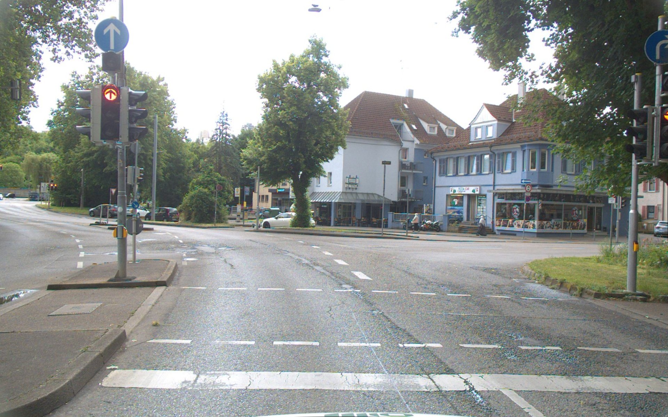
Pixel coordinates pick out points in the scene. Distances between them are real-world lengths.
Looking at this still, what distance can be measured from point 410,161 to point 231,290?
170 ft

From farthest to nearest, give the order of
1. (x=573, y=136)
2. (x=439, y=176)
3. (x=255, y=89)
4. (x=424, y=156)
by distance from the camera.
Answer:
(x=424, y=156) > (x=439, y=176) > (x=255, y=89) > (x=573, y=136)

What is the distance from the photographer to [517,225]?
45.2 meters

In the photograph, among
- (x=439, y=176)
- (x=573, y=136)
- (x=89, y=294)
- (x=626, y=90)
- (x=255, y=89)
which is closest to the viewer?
(x=89, y=294)

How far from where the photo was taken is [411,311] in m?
8.33

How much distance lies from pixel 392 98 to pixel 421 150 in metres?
7.95

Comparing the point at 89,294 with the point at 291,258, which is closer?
the point at 89,294

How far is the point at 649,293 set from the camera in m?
10.6

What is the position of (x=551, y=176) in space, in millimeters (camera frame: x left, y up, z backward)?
(-16544, 2136, -43815)

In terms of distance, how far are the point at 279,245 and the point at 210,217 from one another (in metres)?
23.2

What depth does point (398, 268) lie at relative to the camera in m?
14.8

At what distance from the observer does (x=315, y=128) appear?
38.7 m

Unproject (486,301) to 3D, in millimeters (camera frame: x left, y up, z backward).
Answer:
(-2533, -1590, -9697)

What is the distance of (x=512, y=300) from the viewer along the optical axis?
9.91m

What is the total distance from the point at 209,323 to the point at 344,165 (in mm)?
49706

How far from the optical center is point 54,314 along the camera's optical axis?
7694mm

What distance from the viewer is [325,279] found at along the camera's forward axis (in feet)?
38.3

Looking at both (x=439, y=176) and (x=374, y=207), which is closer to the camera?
(x=439, y=176)

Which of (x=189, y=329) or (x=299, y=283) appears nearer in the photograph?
(x=189, y=329)

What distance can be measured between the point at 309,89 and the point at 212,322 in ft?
94.9

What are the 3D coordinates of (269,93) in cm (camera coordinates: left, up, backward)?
(441, 668, -3543)

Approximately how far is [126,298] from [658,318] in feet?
26.9

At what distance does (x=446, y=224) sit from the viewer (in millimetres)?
48579
